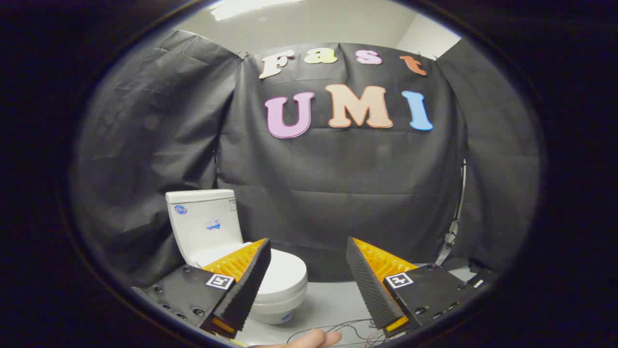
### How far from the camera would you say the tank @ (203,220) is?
54.5 centimetres

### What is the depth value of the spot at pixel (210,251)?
53.1 centimetres

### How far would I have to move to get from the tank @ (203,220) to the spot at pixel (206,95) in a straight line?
90.3 centimetres

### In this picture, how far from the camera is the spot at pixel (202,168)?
80.1 centimetres

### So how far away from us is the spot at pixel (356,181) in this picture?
74.8 centimetres

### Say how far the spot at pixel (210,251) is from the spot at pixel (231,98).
109.8 centimetres

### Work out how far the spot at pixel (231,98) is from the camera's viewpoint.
87.9 centimetres

